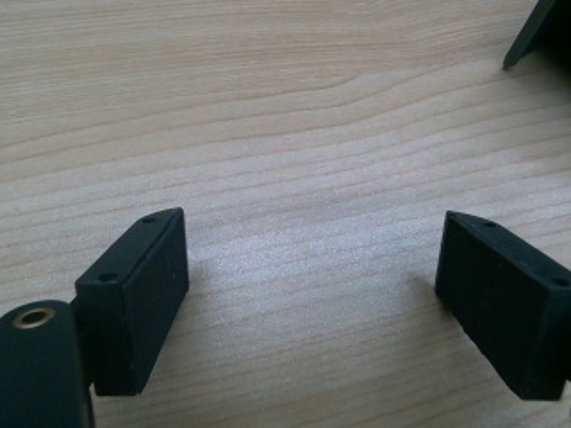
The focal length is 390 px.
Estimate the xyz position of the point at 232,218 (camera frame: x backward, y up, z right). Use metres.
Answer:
(-0.118, -0.001, -0.016)

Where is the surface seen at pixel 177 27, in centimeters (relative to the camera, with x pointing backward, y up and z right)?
(-15.9, 7.7, -4.5)

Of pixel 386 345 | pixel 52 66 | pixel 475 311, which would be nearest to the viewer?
pixel 475 311

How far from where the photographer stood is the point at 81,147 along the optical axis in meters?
0.129

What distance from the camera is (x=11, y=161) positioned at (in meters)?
0.125

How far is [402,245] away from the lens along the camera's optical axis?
11.5 cm

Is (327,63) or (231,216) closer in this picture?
(231,216)

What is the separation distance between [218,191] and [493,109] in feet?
0.340

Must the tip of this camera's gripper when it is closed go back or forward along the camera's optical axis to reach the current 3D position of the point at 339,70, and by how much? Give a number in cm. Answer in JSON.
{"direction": "forward", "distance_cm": 3.6}

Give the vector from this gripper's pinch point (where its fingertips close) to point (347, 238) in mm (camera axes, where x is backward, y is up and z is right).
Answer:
(-2, 0, 11)

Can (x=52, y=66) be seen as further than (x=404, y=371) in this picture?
Yes

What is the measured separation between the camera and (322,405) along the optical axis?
94mm

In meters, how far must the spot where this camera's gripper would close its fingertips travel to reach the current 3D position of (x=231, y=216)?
0.025

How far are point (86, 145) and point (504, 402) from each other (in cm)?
14.3

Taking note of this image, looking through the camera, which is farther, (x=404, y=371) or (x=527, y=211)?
(x=527, y=211)

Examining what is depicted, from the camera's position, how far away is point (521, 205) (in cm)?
12.3

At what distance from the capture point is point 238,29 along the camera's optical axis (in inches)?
6.28

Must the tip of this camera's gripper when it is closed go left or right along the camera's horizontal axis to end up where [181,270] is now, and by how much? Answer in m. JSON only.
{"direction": "left", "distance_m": 0.031}

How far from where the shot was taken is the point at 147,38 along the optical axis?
156 mm

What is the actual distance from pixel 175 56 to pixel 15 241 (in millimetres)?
89

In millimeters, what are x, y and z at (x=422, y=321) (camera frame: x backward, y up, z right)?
(-104, -29, 37)

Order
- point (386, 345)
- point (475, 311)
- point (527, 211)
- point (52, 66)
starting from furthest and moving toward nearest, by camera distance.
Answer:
point (52, 66)
point (527, 211)
point (386, 345)
point (475, 311)

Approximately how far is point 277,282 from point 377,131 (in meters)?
0.065

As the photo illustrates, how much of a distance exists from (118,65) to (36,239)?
2.95 inches

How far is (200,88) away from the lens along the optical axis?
5.64 inches

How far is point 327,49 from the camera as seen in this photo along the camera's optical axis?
0.155m
